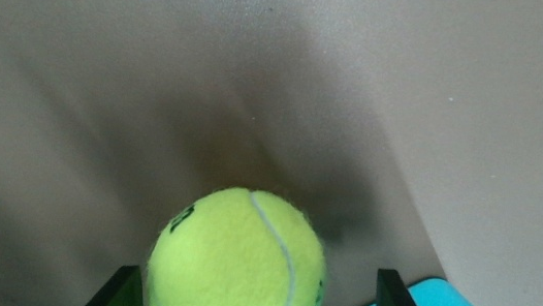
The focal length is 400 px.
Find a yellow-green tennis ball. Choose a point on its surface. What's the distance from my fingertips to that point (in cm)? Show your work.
Where the fingertips would meet: at (263, 278), depth ≈ 16.4 cm
Yellow-green tennis ball: at (237, 266), depth ≈ 12.8 cm
Ahead = object depth - fingertip depth = 12.8 - 16.4 = -3.6 cm
Right of the fingertips ≈ -0.6 cm
Down from the fingertips ≈ -1.7 cm
Total distance = sqrt(ahead^2 + right^2 + down^2) = sqrt((-3.6)^2 + (-0.6)^2 + (-1.7)^2) = 4.0 cm
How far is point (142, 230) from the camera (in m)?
0.181
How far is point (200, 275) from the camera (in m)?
0.127
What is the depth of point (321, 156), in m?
0.182
